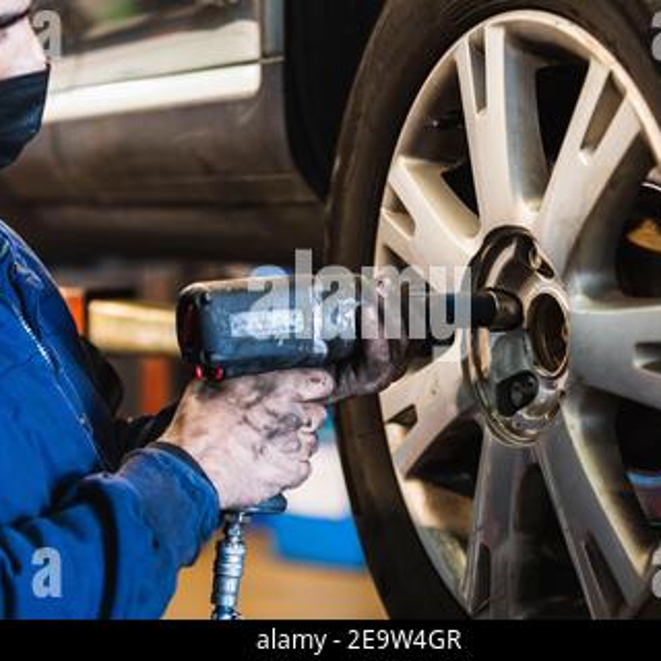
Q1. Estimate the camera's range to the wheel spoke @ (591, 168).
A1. ~5.6 feet

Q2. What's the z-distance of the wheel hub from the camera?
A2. ~5.9 feet

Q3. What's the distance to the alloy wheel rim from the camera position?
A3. ~5.7 feet

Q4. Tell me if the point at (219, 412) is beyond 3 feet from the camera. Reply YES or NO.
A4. YES

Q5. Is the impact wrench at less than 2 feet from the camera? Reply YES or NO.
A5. NO

